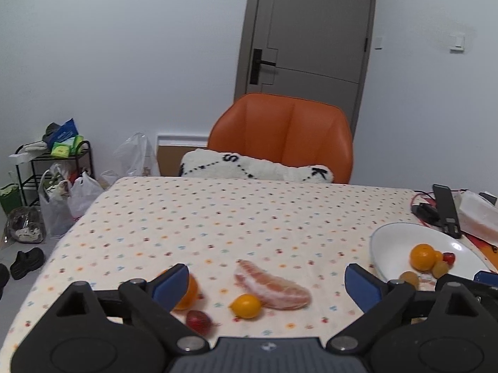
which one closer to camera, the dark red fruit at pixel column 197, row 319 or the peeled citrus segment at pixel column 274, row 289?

dark red fruit

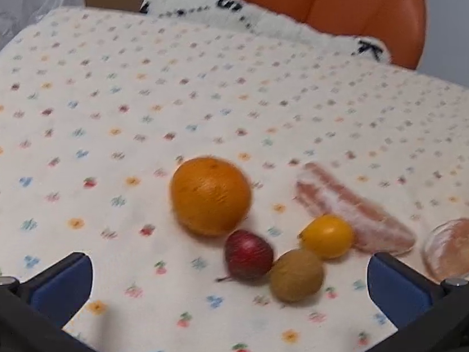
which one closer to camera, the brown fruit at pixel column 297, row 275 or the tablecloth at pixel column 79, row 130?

brown fruit

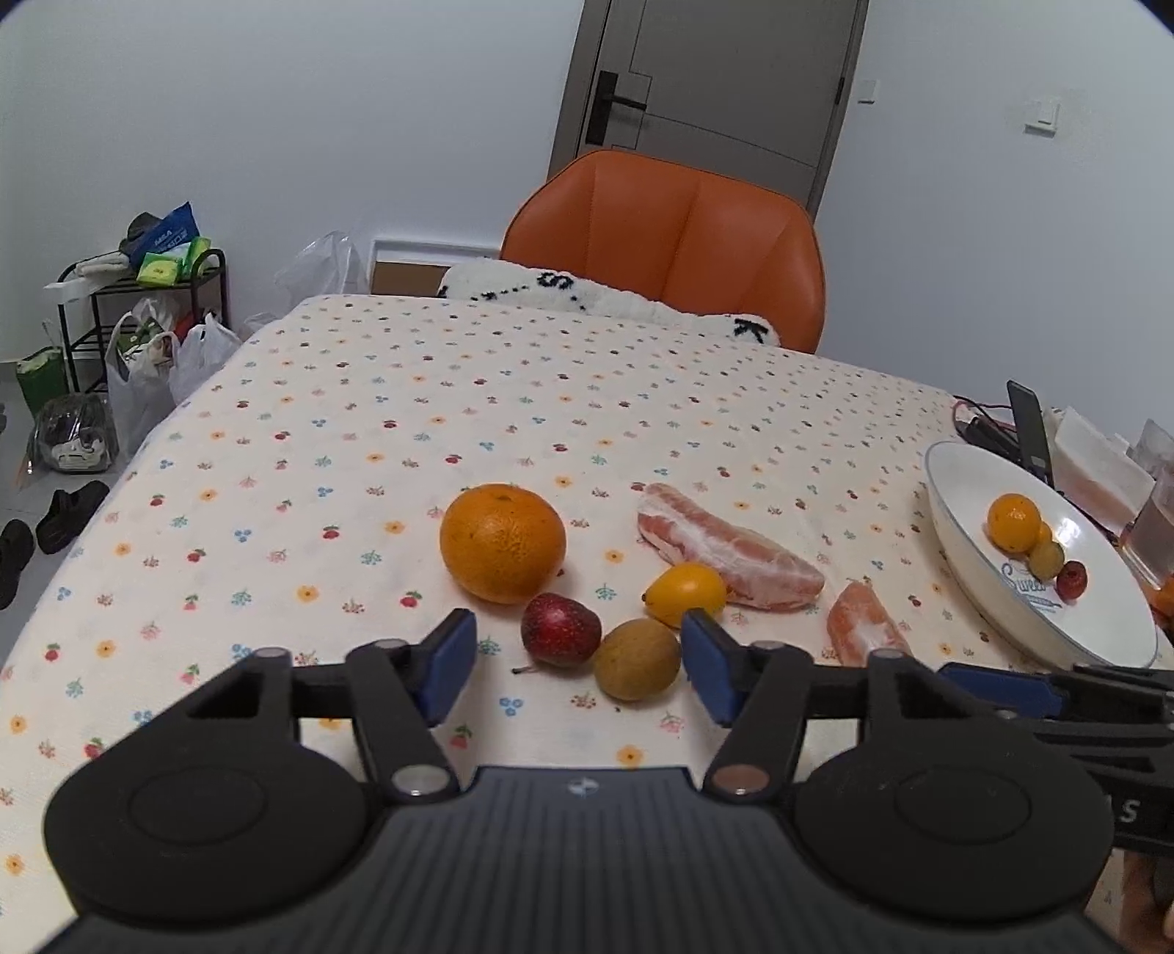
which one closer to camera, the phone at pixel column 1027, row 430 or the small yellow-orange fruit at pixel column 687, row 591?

small yellow-orange fruit

